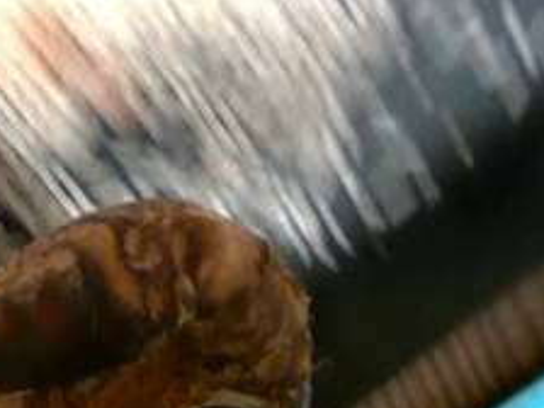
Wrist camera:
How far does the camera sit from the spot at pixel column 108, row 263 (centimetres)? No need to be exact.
roughly 7 cm
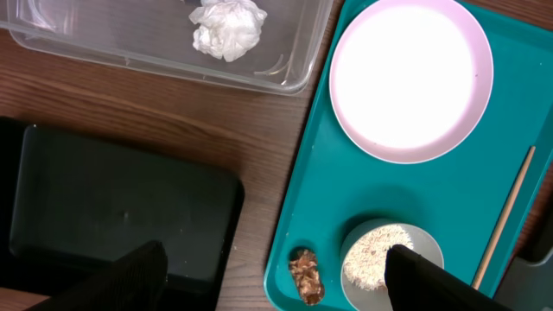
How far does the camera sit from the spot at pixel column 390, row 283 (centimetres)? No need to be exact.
roughly 9 cm
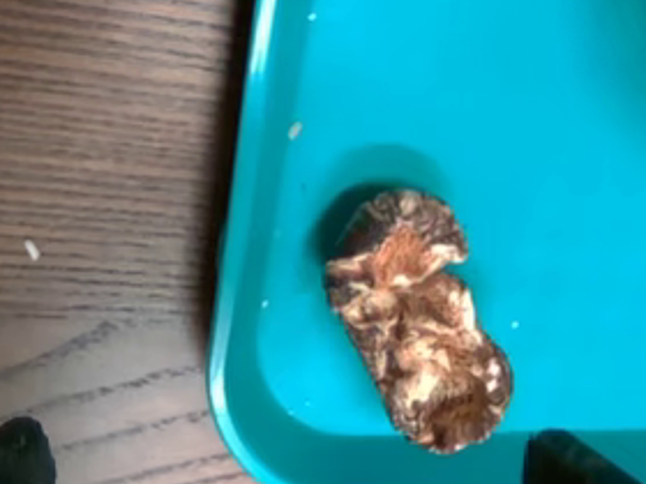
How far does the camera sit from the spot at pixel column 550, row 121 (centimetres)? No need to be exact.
roughly 20 cm
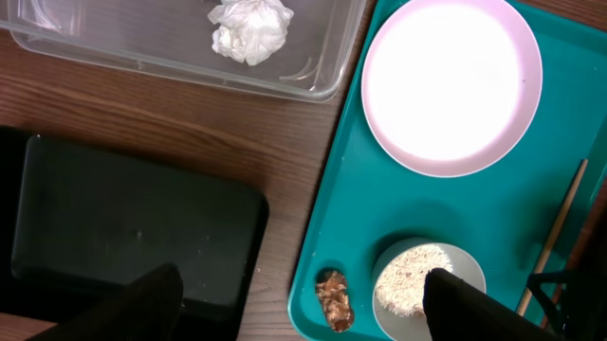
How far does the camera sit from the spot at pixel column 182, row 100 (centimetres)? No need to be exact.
roughly 32 cm
